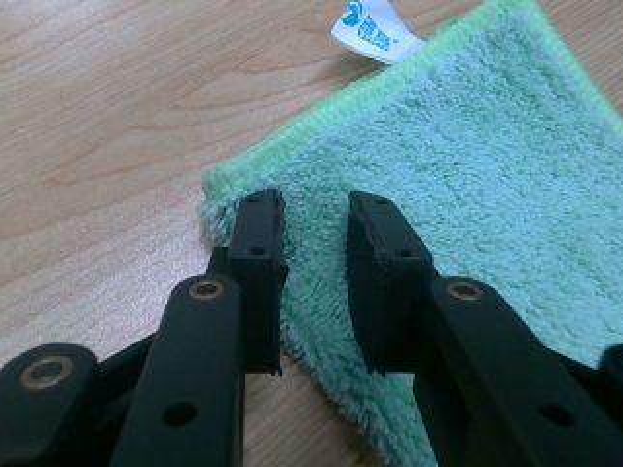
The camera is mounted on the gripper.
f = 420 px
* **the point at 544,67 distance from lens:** 13.2 cm
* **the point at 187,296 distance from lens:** 7.0 cm
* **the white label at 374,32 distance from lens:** 12.6 cm
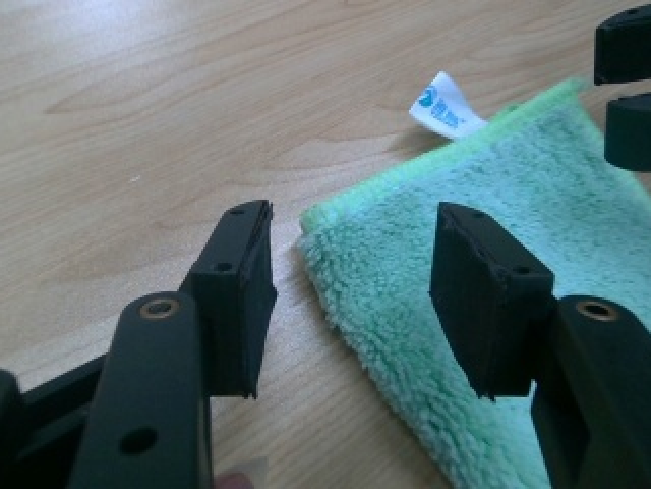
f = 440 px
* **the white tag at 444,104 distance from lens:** 15.6 cm
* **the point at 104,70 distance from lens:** 15.4 cm
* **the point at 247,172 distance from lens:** 14.7 cm
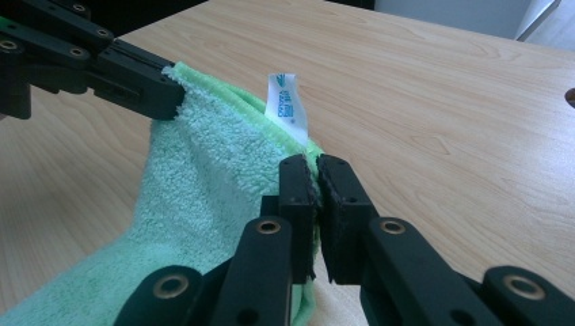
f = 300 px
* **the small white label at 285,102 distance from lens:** 10.3 cm
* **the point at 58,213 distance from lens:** 22.1 cm
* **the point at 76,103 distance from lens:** 32.7 cm
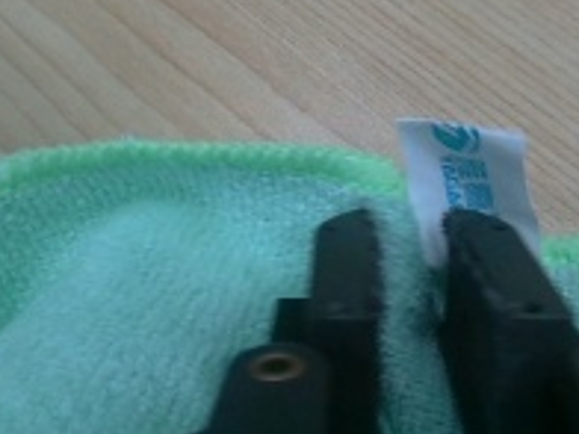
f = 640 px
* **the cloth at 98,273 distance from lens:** 9.7 cm
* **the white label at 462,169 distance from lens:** 9.5 cm
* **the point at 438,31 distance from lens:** 14.2 cm
